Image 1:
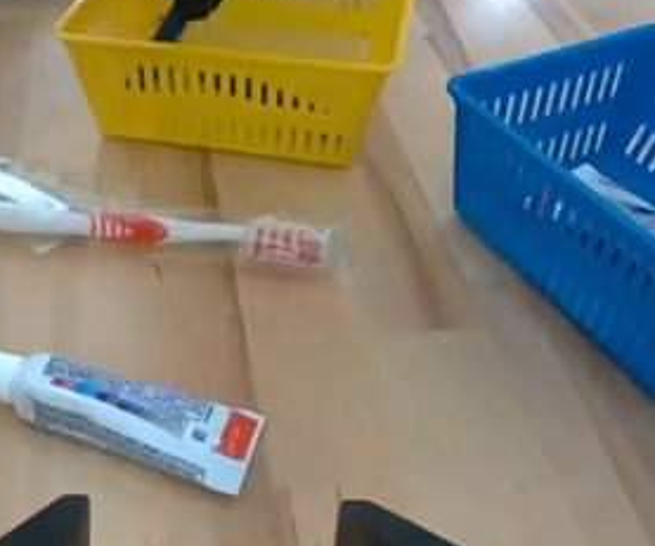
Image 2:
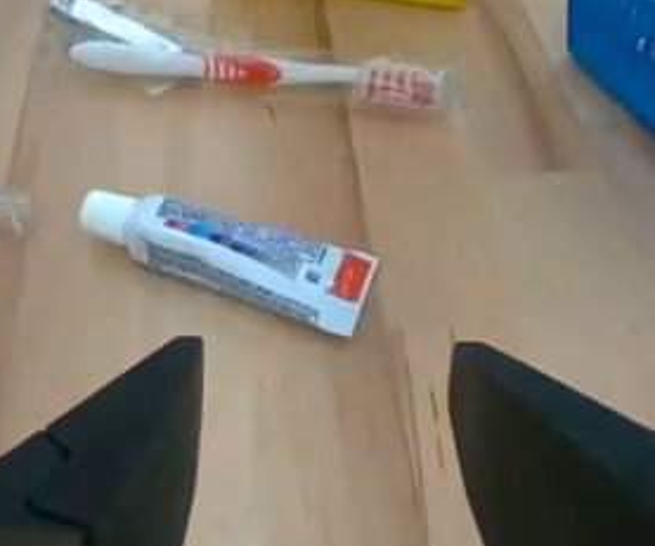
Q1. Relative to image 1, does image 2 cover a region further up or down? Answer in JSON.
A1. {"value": "down"}

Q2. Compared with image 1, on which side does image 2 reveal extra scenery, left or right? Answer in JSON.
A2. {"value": "left"}

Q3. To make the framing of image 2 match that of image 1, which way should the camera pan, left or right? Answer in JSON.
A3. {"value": "right"}

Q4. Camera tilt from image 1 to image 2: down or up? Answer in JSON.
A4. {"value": "down"}

